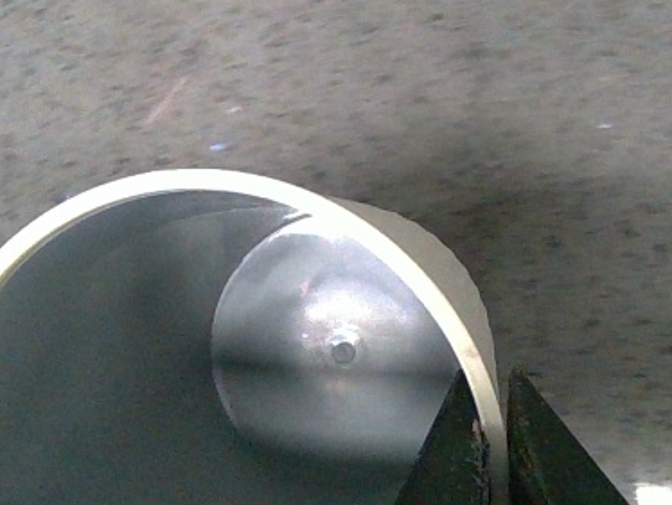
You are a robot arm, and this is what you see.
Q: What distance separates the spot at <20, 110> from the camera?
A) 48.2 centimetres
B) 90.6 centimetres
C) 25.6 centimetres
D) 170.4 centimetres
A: C) 25.6 centimetres
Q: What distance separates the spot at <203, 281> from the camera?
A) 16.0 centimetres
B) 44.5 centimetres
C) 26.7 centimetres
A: A) 16.0 centimetres
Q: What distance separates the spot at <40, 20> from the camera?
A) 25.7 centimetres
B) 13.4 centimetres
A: A) 25.7 centimetres
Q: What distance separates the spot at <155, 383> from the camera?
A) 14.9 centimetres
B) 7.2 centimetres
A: A) 14.9 centimetres
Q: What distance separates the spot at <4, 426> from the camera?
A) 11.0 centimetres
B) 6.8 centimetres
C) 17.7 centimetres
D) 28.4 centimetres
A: A) 11.0 centimetres
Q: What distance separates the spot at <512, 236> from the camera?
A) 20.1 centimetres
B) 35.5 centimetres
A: A) 20.1 centimetres
